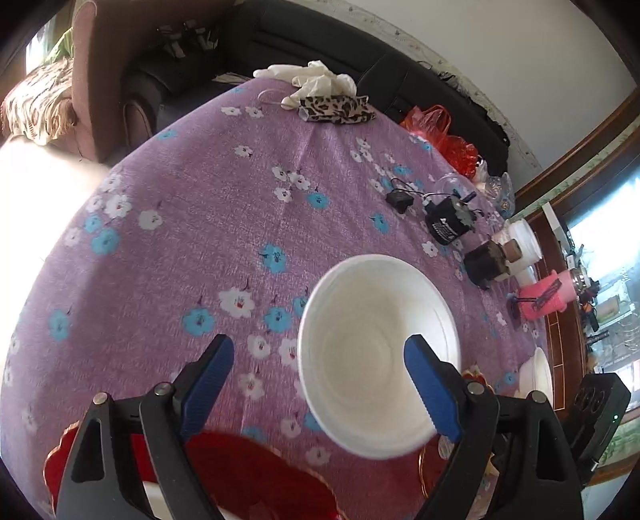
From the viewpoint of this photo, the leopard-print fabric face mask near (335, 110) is 12.8 inches away.
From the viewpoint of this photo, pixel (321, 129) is 12.3 inches away.
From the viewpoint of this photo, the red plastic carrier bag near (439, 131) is 31.3 inches away.
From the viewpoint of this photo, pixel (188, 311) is 6.0 inches away.
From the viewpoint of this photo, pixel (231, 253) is 7.2 inches away.
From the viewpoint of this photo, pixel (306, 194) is 9.7 inches away.
